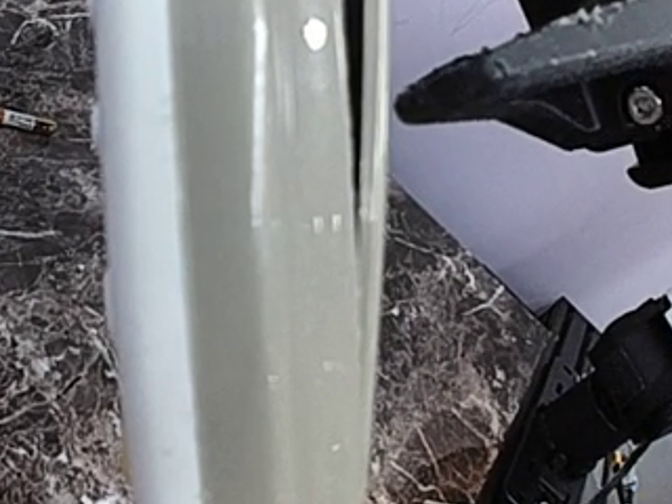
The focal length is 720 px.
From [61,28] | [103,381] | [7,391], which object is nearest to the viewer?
[7,391]

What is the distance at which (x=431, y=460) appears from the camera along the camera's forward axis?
0.471m

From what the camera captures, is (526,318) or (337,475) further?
(526,318)

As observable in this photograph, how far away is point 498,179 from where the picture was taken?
2.465ft

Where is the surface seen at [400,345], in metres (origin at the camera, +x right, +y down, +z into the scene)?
(0.048, 0.070, 0.534)

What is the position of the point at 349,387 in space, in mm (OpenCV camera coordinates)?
(1, 13, 67)

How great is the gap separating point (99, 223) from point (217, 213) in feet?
1.351

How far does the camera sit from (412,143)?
0.781 m

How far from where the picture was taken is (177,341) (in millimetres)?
53

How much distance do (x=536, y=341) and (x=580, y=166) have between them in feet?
0.610

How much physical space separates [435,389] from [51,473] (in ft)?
0.961

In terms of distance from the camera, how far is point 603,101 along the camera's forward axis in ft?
0.423

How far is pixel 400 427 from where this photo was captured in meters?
0.475

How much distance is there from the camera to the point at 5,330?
34.7 centimetres

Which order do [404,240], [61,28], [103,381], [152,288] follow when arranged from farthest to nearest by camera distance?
[404,240]
[61,28]
[103,381]
[152,288]

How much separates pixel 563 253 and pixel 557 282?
3.5cm

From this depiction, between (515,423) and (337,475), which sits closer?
(337,475)

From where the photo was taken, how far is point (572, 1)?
136mm

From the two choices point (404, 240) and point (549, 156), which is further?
point (549, 156)

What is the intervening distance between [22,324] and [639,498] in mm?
521

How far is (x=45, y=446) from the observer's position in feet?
1.053

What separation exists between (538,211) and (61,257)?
0.509m

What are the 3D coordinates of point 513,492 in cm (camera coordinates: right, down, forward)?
(12.7, 17.0, 48.3)
